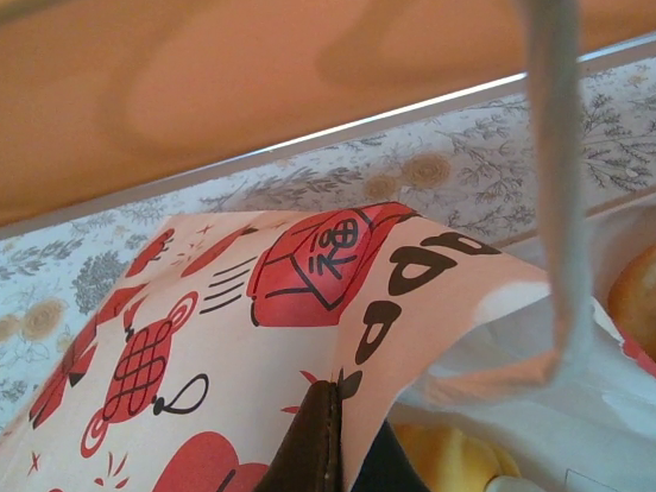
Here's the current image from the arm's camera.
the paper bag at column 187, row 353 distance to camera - 16 cm
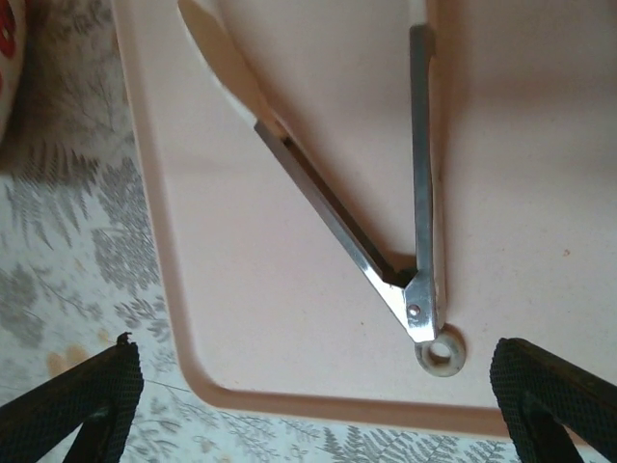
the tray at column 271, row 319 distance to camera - 23 cm
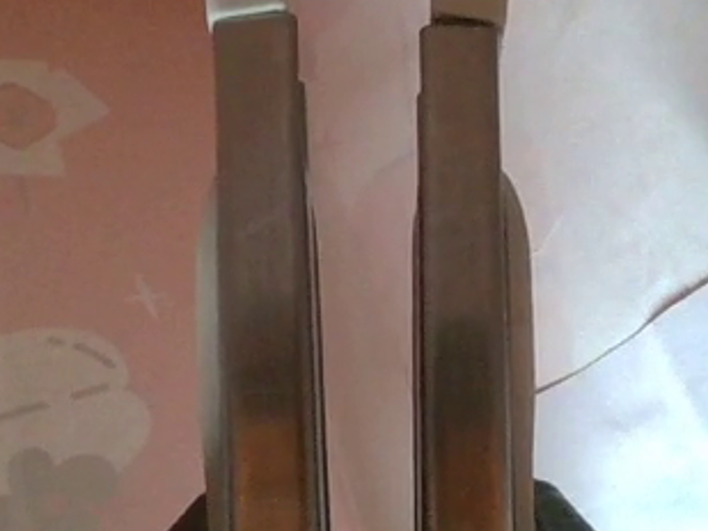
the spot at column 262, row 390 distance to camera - 7 cm
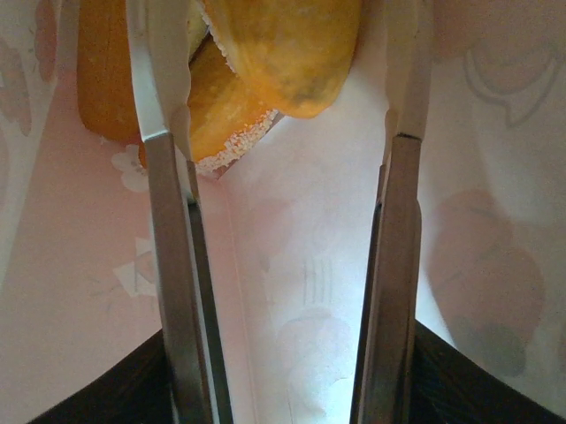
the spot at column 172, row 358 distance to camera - 7 cm
